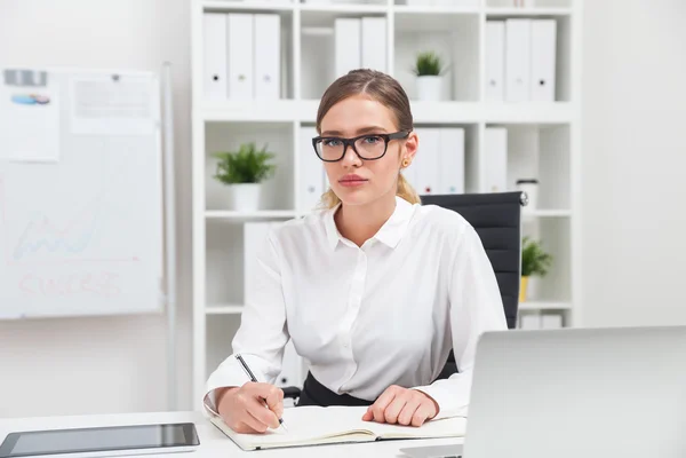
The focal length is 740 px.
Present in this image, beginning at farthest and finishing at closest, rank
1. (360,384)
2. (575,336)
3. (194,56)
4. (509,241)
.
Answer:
(194,56) → (509,241) → (360,384) → (575,336)

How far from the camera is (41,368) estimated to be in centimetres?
301

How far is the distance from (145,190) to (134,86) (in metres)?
0.40

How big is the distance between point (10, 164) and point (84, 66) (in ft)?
1.74

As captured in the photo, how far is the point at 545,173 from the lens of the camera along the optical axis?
315cm

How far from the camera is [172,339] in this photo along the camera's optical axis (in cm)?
288

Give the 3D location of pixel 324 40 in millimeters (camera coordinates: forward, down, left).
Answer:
(3121, -798, 80)

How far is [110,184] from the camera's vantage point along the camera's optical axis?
9.16 feet

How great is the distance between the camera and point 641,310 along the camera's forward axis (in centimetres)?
297

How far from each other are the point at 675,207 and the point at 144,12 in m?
2.27

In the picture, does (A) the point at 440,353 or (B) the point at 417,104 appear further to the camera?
(B) the point at 417,104

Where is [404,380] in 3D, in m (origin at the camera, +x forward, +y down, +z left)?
(1.45, 0.30, -0.12)

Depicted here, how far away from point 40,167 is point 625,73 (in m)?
2.35

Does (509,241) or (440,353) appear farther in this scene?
(509,241)

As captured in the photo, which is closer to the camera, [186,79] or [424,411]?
[424,411]

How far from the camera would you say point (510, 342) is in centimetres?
71

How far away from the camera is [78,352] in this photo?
304cm

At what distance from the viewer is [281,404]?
1090 mm

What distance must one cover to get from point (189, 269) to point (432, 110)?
47.5 inches

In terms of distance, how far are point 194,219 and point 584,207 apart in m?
1.65

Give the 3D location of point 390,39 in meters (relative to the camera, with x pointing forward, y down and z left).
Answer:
(2.81, -0.72, -0.18)

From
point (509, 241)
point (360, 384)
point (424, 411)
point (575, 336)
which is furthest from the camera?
point (509, 241)

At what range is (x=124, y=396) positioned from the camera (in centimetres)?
307
